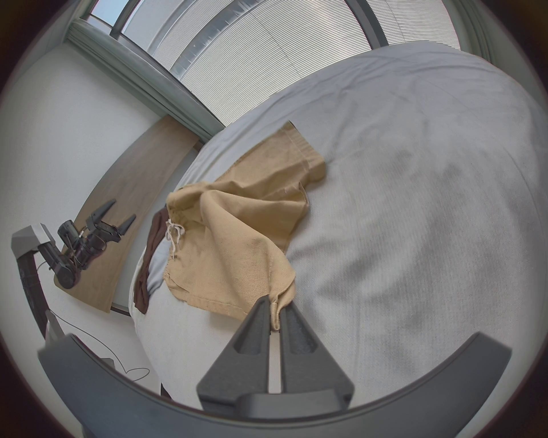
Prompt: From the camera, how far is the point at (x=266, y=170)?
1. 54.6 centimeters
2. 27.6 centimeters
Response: 2.

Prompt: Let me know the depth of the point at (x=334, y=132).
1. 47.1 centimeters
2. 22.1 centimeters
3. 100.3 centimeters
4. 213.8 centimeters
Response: 2.

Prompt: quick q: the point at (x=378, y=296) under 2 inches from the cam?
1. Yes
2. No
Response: 2.

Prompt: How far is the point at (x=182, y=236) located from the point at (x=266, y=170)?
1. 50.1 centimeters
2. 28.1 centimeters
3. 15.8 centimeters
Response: 2.

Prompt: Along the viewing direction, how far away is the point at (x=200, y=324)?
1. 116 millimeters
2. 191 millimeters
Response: 2.

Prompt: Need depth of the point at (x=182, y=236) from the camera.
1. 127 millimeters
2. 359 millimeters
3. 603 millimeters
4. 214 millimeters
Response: 2.

